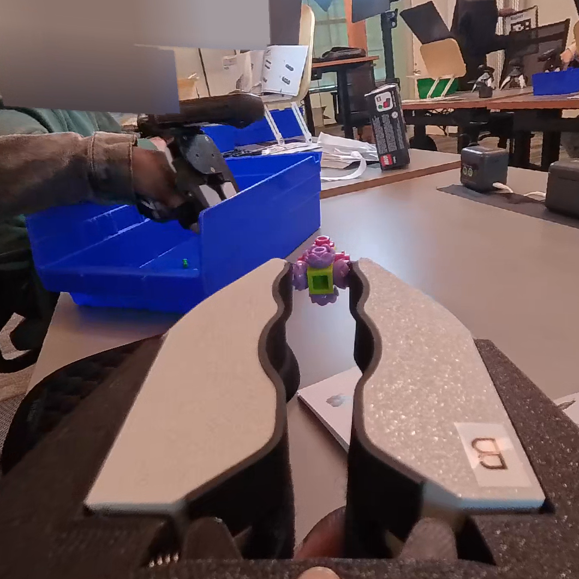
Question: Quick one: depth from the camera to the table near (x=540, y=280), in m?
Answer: 0.38

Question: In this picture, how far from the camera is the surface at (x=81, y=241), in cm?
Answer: 51

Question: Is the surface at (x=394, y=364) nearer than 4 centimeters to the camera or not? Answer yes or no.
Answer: No.

